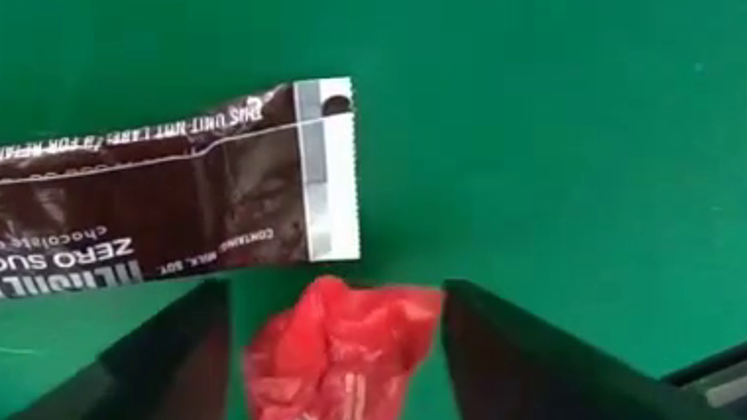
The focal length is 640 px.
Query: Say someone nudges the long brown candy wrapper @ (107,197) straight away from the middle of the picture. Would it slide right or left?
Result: Left
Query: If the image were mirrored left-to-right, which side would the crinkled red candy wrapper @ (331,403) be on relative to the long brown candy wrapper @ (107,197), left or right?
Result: Left
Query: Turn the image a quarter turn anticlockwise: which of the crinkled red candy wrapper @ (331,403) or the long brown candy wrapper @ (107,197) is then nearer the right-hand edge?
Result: The crinkled red candy wrapper
